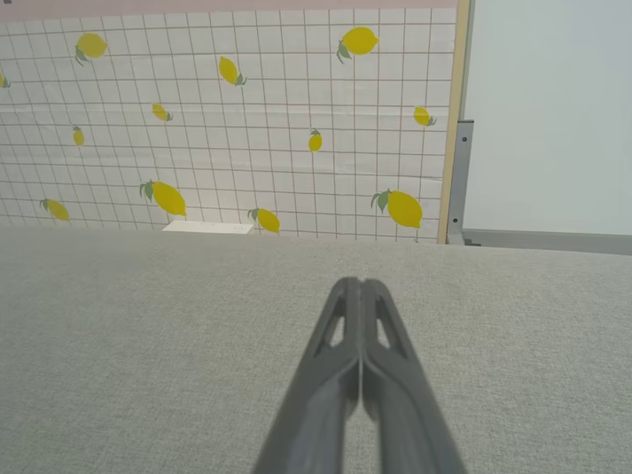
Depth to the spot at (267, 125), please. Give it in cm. 97.7
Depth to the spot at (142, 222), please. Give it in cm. 114.9
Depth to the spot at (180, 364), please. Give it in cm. 32.6
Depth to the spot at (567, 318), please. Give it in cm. 35.4
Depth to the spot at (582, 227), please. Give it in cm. 106.8
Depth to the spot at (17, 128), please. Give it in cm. 112.0
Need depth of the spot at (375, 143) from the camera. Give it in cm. 94.0
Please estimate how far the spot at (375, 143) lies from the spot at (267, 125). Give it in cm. 24.1
